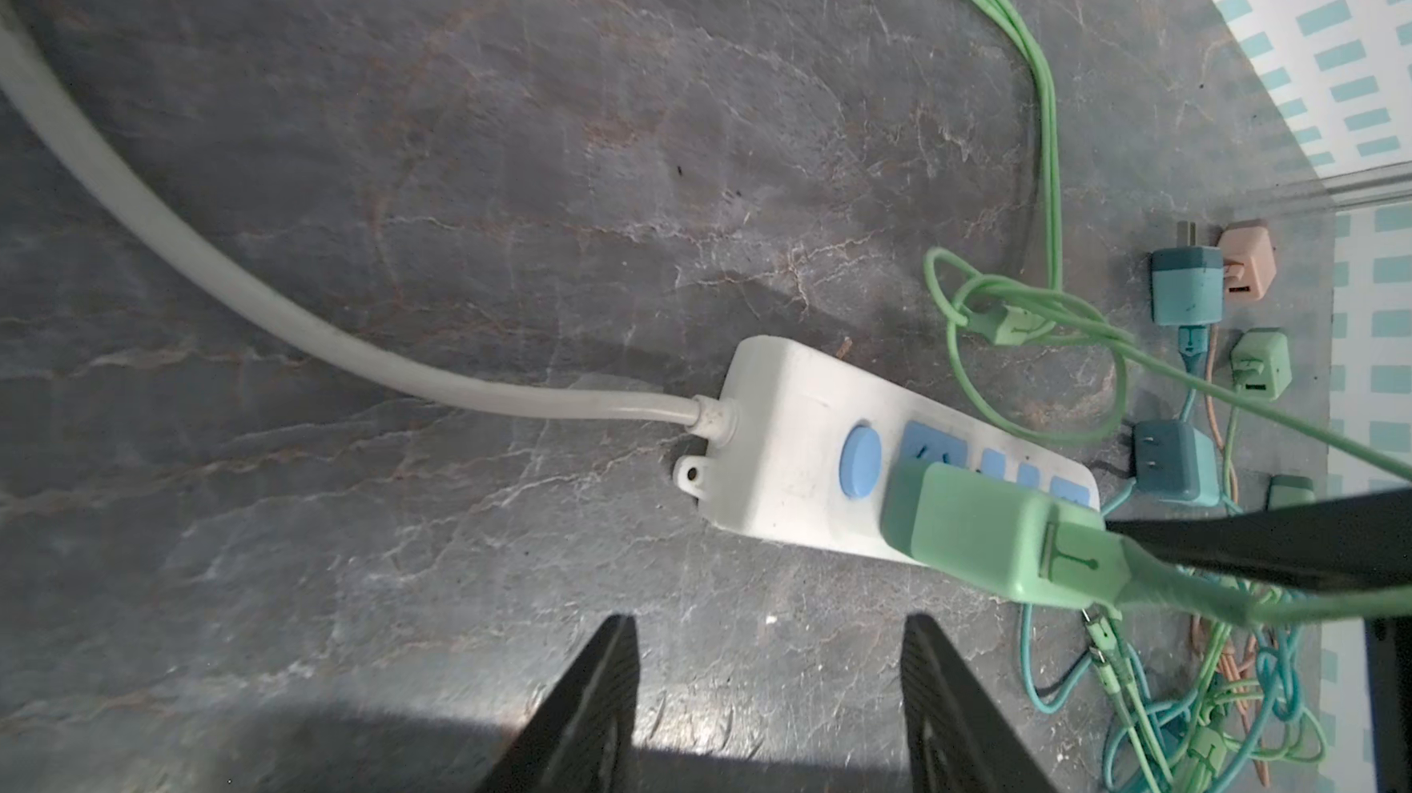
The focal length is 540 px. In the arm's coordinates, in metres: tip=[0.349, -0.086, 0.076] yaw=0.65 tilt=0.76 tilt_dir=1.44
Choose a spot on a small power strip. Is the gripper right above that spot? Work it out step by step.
Small power strip: at (794, 480)
Spot straight below the gripper: (623, 547)
Offset right in the picture ≈ 0.036 m
Offset up in the picture ≈ 0.018 m
Picture right, in the arm's axes = (cos(yaw), sin(yaw)) = (cos(0.65), sin(0.65)) = (0.796, 0.605)
Picture up, in the arm's axes = (-sin(yaw), cos(yaw)) = (-0.605, 0.796)
Move = offset right * picture right + offset up * picture up = 0.036 * (0.796, 0.605) + 0.018 * (-0.605, 0.796) = (0.018, 0.036) m
New position = tip + move = (0.349, -0.086) + (0.018, 0.036) = (0.367, -0.050) m
Length of the move = sqrt(0.018^2 + 0.036^2) = 0.040 m
Lined up (within 0.02 m)? 0.040 >= 0.02, so no
